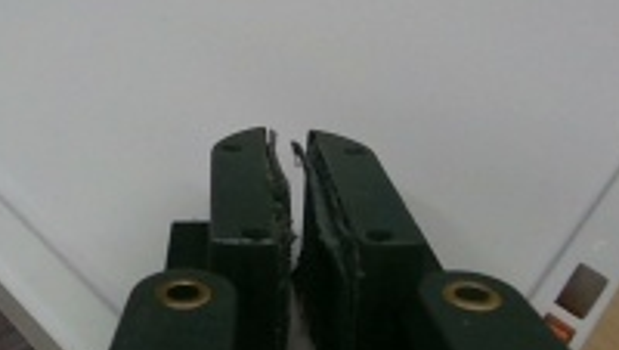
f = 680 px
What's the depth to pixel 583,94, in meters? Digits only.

0.142

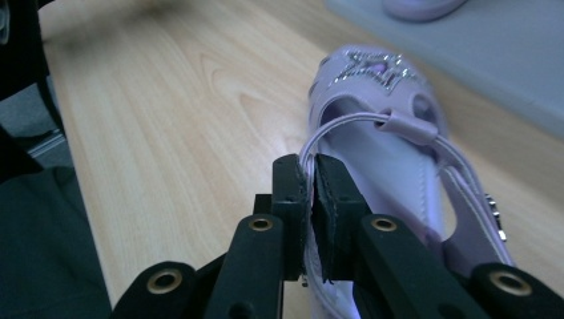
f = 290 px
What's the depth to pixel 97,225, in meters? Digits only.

0.178

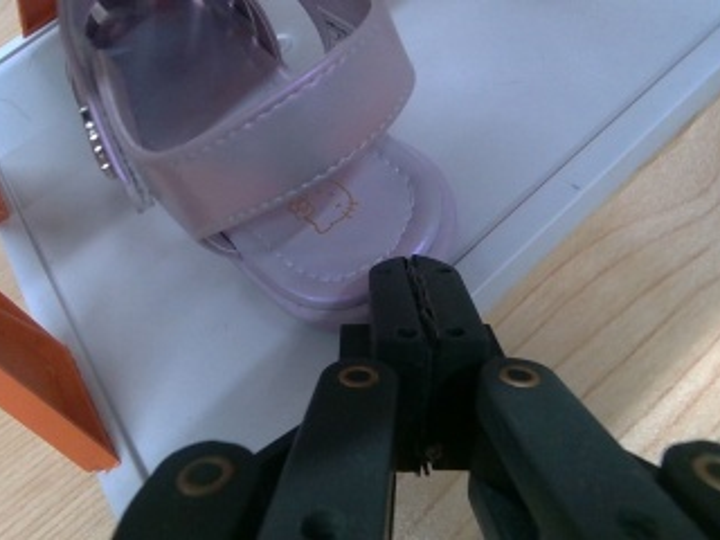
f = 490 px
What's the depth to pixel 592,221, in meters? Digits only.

0.128

